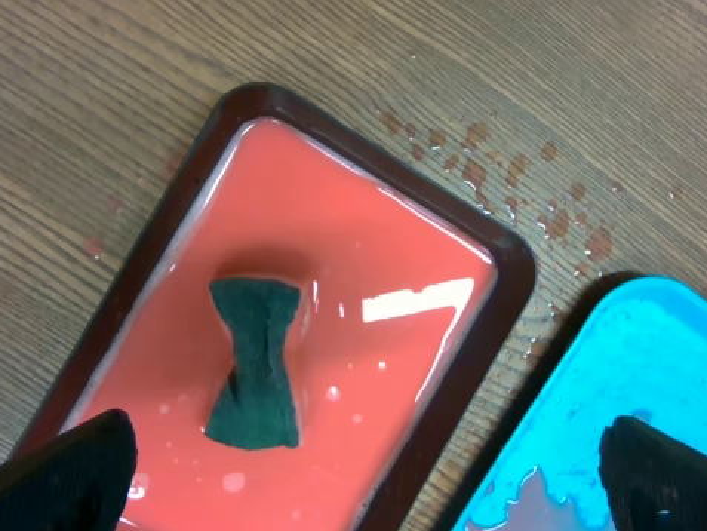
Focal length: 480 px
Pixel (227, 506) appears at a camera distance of 278 millimeters.
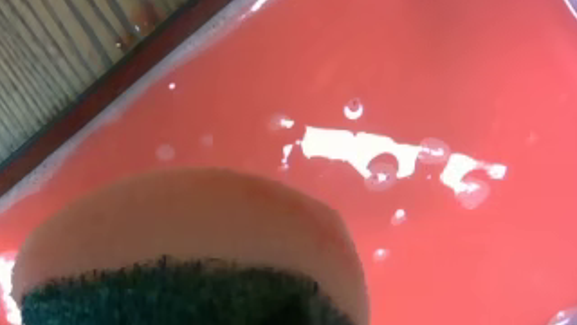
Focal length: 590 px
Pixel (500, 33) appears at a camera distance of 209 millimeters.
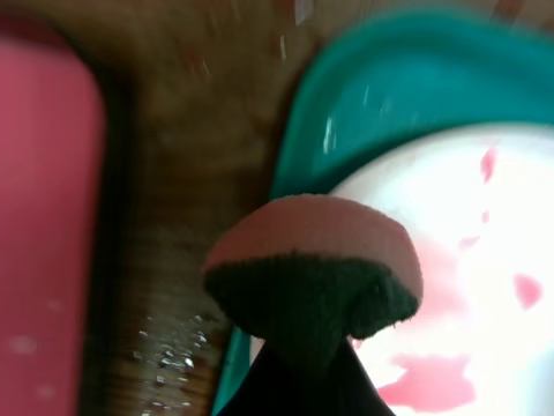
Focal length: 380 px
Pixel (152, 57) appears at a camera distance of 142 millimeters.
